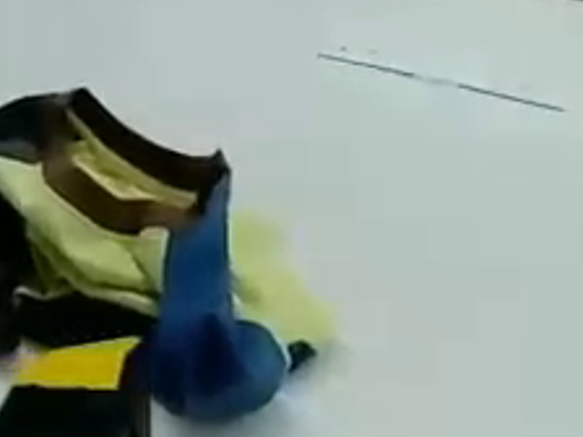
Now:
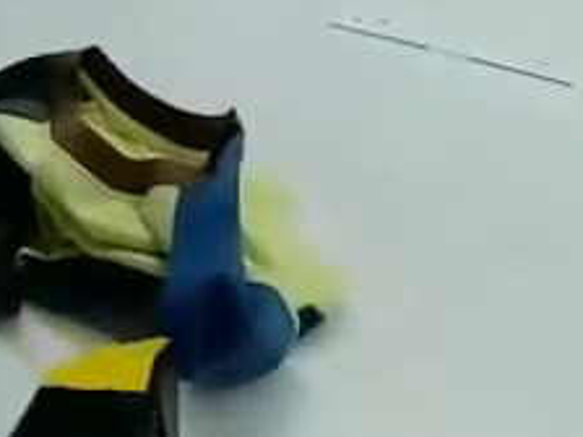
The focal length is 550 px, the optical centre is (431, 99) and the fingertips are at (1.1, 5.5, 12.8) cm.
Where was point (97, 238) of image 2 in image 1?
[91, 278]
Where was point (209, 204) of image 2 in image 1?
[198, 246]
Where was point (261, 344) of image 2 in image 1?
[252, 383]
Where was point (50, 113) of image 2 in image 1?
[42, 153]
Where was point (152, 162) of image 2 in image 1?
[142, 203]
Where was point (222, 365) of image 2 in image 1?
[214, 399]
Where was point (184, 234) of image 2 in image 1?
[174, 276]
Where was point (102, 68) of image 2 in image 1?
[92, 109]
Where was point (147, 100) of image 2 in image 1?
[136, 140]
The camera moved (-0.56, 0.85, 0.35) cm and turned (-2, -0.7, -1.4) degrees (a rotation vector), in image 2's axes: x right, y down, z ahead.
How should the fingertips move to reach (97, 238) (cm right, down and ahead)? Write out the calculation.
Match in image 1: (91, 278)
Lens distortion: too large to triangulate
Estimated depth: about 21.4 cm
Right of the camera: about -15.4 cm
Down from the camera: about 6.4 cm
From the fingertips = (right, down, depth) - fingertips = (-15.4, 6.4, 21.4) - (1.1, 5.5, 12.8) = (-16.5, 0.9, 8.6) cm
Between the fingers? no
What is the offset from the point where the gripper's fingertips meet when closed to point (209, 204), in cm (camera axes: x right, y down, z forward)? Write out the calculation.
Match in image 1: (198, 246)
Lens distortion: too large to triangulate
Estimated depth: about 20.6 cm
Right of the camera: about -9.0 cm
Down from the camera: about 4.2 cm
From the fingertips = (right, down, depth) - fingertips = (-9.0, 4.2, 20.6) - (1.1, 5.5, 12.8) = (-10.1, -1.3, 7.8) cm
Between the fingers? no
